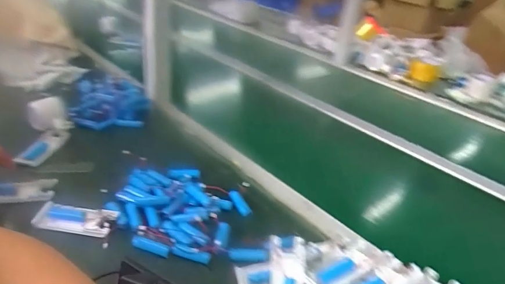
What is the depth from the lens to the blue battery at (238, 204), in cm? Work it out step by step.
Opposite edges: (231, 190), (247, 215)
Physical size parallel to the image plane ~ 4.6 cm
Apparent size = sqrt((247 - 231)**2 + (215 - 190)**2) = 30 px
Focal length ~ 370 px
Distance from the camera = focal length * physical size / apparent size = 370 * 4.6 / 30 = 56.7 cm
